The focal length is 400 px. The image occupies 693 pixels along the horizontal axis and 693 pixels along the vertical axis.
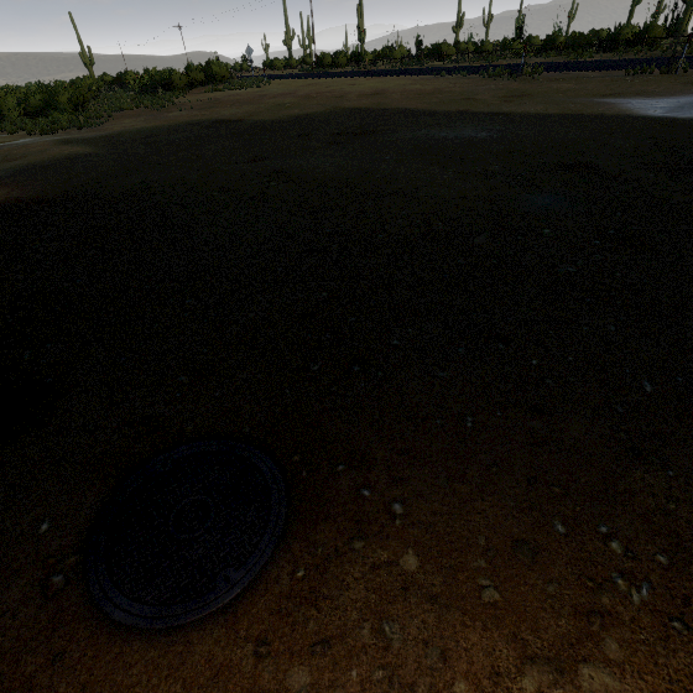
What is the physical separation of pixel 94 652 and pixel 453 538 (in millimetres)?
1383

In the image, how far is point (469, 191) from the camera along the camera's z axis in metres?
5.28

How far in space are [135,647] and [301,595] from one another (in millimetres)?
596

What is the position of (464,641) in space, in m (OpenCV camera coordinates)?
(0.40, 0.99, 1.37)

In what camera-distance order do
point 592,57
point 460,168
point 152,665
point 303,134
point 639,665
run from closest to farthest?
point 639,665, point 152,665, point 460,168, point 303,134, point 592,57

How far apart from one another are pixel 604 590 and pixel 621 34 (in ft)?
120

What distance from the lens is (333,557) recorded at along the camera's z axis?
1631 millimetres

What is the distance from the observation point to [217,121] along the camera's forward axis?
14637 millimetres

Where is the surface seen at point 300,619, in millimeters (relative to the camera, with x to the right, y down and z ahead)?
(-167, 982, 1469)

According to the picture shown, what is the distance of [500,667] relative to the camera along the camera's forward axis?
1.31 meters

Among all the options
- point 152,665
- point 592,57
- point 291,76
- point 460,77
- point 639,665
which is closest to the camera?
point 639,665

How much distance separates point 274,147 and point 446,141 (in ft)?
13.3

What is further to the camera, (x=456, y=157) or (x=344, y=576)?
(x=456, y=157)

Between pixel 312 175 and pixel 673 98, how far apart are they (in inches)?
417

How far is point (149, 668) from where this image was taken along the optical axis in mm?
1390

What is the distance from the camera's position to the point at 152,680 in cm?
136

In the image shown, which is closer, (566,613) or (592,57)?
(566,613)

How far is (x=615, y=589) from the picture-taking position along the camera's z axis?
4.81 feet

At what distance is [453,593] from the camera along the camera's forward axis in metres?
1.50

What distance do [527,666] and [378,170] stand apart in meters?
6.62

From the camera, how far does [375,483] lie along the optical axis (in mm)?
1886

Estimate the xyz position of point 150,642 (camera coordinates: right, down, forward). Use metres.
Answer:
(-0.70, 1.05, 1.45)

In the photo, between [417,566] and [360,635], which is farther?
[417,566]
